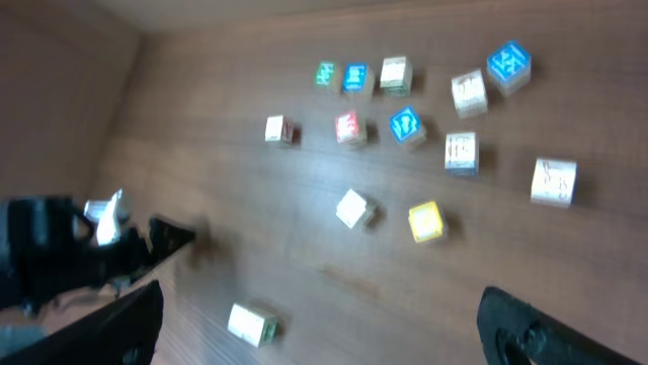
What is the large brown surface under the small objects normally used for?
Putting things on

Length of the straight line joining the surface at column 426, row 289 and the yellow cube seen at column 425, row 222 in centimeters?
7.5

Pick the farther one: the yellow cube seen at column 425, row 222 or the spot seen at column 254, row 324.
spot seen at column 254, row 324

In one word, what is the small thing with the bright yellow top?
Block

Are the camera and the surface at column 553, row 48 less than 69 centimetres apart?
Yes.

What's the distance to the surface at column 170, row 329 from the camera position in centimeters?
55.4

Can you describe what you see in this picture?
Small blocks with white, blue, green, red and yellow faces are scattered over a brown surface, with black gripper parts at the bottom and another dark mechanical device on the left.

